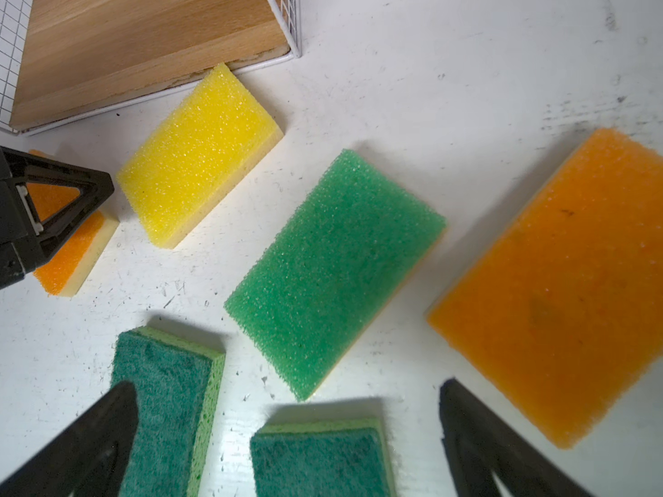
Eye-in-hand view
From the camera's point of view, which way should the gripper move to reach the orange sponge @ [599, 277], right or left?
=> right
Keeping the orange sponge @ [599, 277] visible while masking the dark green sponge @ [327, 458], from which side of the image should a card slide in: left or right?
=> left
